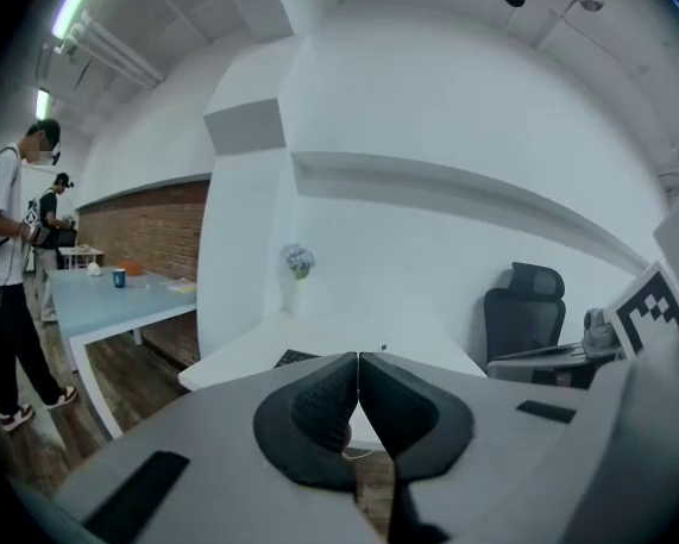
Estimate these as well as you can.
Query: Which is at less depth: the keyboard or pixel <241, 116>?
Result: keyboard
Query: the depth at pixel <338, 324>? Report lengths in centimeters. A rough figure will do. Just the number.
Result: 79
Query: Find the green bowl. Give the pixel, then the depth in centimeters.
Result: not in the image
